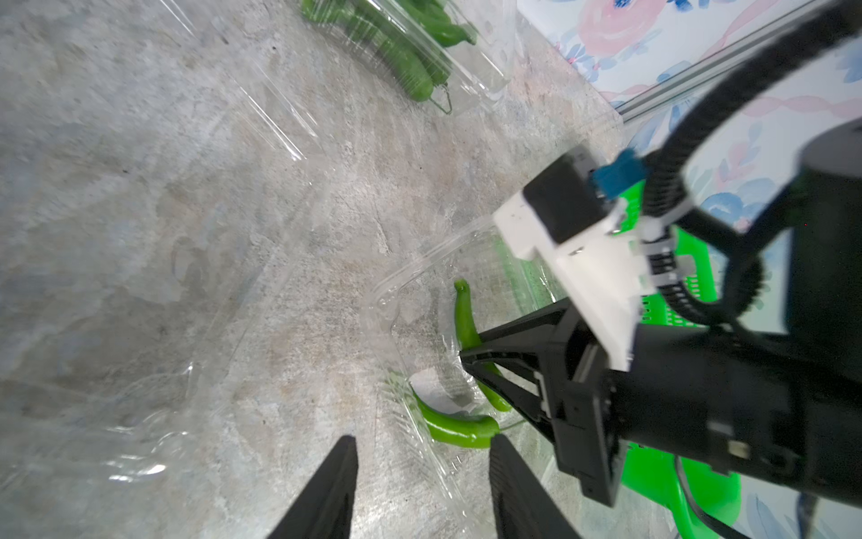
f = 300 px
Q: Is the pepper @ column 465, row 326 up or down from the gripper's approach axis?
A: down
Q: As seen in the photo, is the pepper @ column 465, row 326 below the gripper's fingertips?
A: no
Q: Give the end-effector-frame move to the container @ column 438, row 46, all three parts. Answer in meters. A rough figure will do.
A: right 0.01; up 0.12; forward 0.18
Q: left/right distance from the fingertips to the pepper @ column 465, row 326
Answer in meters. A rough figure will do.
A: right 0.03
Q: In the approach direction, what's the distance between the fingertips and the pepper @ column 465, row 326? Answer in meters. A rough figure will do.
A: 0.13
